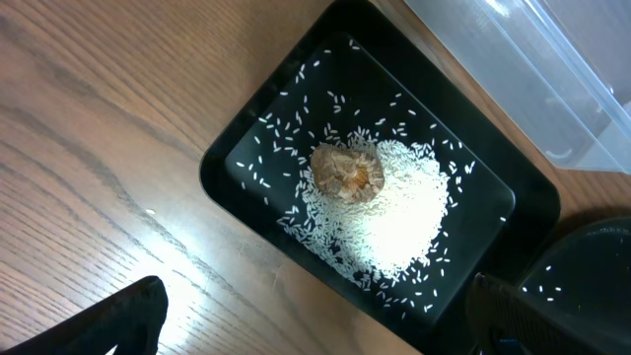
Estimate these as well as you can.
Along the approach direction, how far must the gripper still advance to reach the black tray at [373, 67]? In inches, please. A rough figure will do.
9 inches
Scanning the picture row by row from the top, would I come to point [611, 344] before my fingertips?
no
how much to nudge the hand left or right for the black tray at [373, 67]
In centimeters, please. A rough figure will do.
right: 5 centimeters
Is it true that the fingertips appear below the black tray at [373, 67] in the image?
yes
